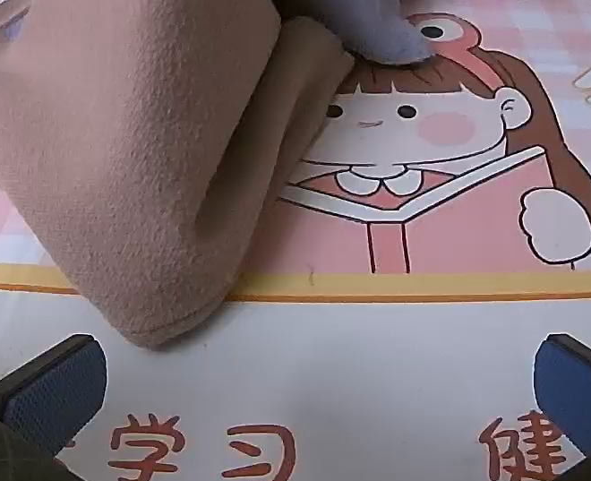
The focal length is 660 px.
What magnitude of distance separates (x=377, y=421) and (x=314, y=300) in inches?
2.15

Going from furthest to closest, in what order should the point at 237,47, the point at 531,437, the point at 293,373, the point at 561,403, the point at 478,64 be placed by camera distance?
the point at 478,64
the point at 237,47
the point at 293,373
the point at 531,437
the point at 561,403

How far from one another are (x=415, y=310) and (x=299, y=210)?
0.069m

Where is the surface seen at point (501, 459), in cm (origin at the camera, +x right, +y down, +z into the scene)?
(6.5, 7.1, 19.8)

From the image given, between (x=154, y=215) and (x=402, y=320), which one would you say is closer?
(x=154, y=215)

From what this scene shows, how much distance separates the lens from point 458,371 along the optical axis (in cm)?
22.2

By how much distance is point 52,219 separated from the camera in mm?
226

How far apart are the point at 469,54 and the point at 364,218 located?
0.148 meters

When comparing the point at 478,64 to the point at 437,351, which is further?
the point at 478,64

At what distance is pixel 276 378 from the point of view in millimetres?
224

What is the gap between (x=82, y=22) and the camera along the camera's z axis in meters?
0.261

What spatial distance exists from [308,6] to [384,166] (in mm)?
98

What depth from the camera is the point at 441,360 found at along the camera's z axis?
0.740 ft

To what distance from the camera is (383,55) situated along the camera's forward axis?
0.342 m

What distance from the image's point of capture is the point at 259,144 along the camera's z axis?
0.885 ft

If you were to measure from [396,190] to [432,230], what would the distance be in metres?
0.028

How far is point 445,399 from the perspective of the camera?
0.705 ft

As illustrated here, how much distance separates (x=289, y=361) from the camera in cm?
22.9

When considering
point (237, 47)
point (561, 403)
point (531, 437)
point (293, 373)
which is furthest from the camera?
point (237, 47)

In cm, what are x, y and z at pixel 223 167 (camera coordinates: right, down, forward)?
(-2.7, -2.7, 24.8)

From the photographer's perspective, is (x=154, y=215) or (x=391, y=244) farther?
(x=391, y=244)

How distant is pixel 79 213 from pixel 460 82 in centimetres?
21.7

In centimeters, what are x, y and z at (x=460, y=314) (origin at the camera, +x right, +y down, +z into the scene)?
(6.0, 2.8, 23.8)
